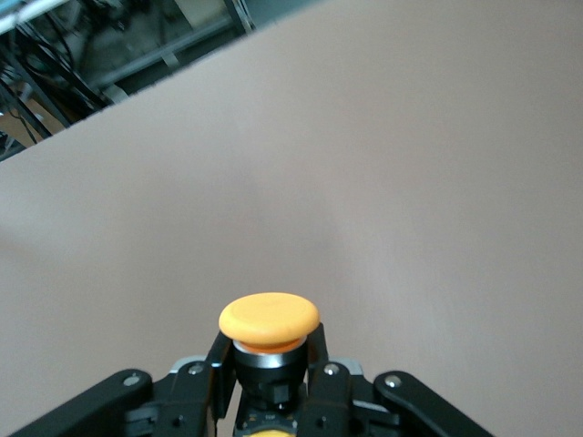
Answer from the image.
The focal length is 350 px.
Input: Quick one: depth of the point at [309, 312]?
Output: about 13.7 cm
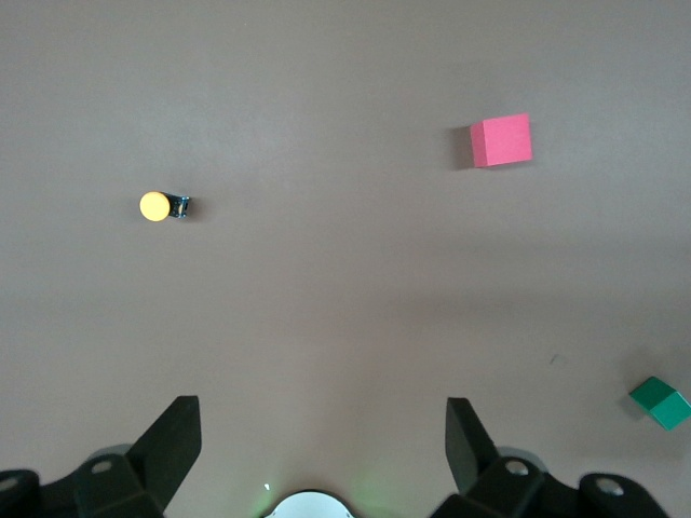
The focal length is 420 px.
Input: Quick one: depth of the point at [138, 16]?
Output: about 57.1 cm
